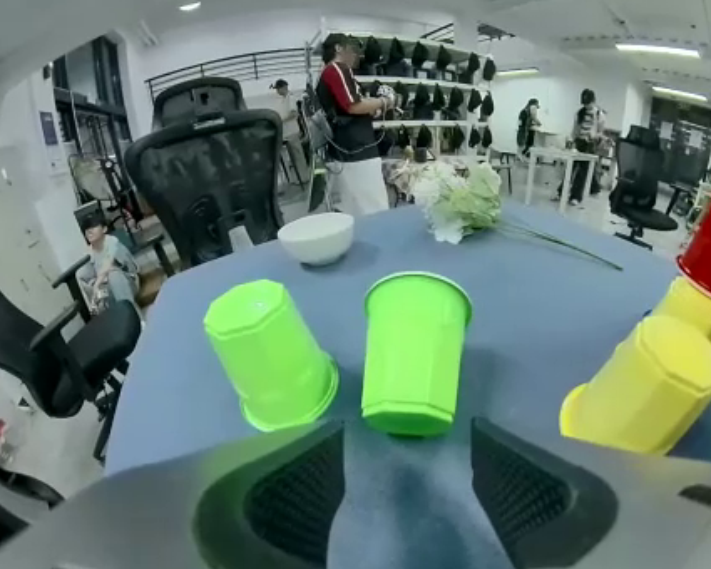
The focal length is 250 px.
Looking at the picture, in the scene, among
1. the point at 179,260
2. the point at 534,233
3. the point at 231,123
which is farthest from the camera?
the point at 179,260

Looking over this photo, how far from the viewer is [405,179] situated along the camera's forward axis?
36.4 centimetres

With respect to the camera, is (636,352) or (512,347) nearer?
(636,352)

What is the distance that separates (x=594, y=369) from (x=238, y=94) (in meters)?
1.108

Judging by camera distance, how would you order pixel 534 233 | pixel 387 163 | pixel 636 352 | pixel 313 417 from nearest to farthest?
pixel 636 352 → pixel 313 417 → pixel 534 233 → pixel 387 163

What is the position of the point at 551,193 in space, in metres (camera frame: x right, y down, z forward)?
(3.057, -1.547, 3.181)

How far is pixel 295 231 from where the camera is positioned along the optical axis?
1.141 feet

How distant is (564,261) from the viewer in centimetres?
26.0

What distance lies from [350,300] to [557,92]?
6.045 meters

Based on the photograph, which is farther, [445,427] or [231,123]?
[231,123]

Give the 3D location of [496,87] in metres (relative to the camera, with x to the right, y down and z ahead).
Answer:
(2.592, -4.049, 3.858)

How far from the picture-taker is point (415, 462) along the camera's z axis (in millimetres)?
117

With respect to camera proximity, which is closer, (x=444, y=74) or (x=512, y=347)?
(x=512, y=347)

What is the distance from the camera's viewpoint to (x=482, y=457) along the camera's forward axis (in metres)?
0.073

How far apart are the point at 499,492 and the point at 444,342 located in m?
0.076

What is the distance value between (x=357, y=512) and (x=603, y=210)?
435.7cm

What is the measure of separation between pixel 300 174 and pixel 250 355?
13.185ft

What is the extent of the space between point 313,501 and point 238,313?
9.7 cm

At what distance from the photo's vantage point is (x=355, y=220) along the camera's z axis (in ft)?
1.603

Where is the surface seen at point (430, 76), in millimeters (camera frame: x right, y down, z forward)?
(690, -2243, 2197)

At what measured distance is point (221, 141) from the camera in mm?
737

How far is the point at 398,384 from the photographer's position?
0.111m

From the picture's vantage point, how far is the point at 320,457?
0.241ft
